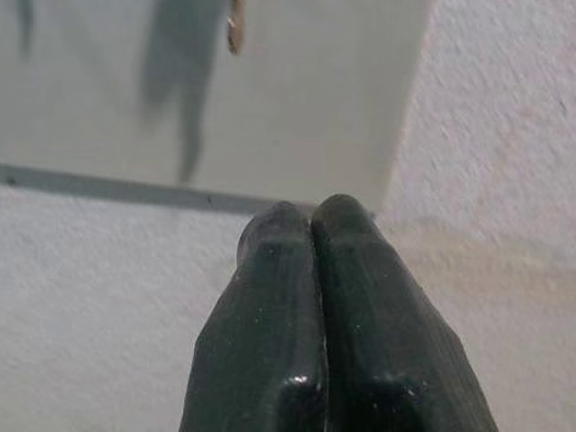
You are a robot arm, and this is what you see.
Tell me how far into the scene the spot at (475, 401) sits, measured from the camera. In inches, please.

About 2.4 inches

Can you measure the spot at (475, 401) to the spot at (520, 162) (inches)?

About 6.1 inches

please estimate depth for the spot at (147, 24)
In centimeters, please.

About 16.7 centimeters

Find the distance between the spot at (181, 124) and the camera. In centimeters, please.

About 18.5 centimeters

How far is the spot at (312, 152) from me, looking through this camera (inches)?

About 7.5 inches

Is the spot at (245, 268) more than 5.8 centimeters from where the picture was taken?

Yes

